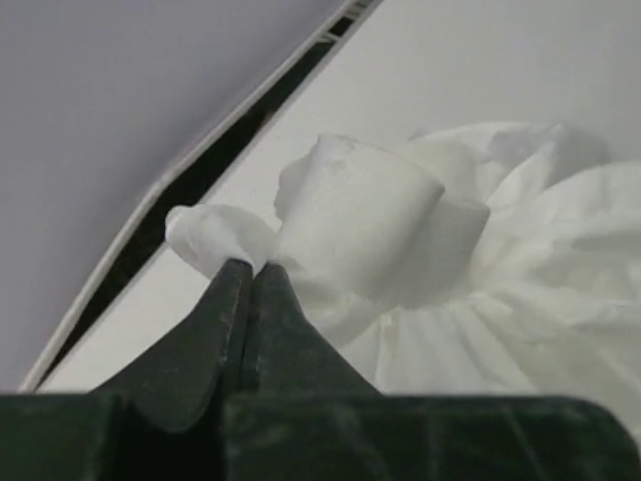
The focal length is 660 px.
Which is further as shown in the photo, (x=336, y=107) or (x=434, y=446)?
(x=336, y=107)

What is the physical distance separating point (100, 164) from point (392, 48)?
0.360 metres

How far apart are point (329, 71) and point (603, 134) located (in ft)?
0.992

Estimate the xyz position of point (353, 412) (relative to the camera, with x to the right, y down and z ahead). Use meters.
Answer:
(0.002, 0.009, 0.034)

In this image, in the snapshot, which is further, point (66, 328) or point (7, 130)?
point (66, 328)

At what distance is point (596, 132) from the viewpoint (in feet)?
2.153

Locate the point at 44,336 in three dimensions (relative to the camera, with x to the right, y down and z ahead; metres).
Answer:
(-0.289, 0.101, 0.682)

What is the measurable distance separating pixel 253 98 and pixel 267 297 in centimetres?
63.4

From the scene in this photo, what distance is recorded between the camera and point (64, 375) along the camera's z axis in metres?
0.675

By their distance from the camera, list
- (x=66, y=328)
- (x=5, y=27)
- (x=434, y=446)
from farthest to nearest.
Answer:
1. (x=66, y=328)
2. (x=5, y=27)
3. (x=434, y=446)

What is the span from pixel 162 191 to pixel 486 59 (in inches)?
14.94

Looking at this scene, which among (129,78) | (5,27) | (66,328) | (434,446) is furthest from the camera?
(66,328)

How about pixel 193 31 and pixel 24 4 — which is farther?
pixel 193 31

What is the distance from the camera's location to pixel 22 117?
526 mm

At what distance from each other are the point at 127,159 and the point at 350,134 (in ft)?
0.787

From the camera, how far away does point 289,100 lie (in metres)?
0.745

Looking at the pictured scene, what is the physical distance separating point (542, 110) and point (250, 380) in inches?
25.93

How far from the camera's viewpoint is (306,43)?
2.494 feet

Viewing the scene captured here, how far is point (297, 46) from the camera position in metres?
0.761

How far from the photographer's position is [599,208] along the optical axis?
0.984 feet

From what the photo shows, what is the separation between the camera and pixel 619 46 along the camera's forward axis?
691mm

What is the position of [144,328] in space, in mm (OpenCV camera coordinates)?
(-182, 90, 678)

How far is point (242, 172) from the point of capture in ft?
2.402
